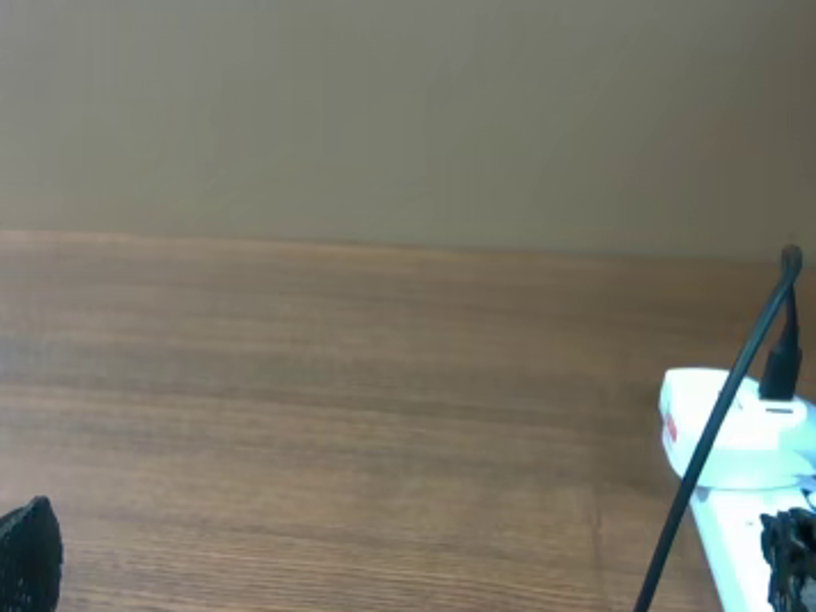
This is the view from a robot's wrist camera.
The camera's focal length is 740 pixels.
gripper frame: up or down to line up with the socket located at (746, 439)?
down
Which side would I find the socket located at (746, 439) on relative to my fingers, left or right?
right
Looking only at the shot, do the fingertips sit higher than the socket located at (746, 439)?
no
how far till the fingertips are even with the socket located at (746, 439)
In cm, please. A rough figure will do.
20
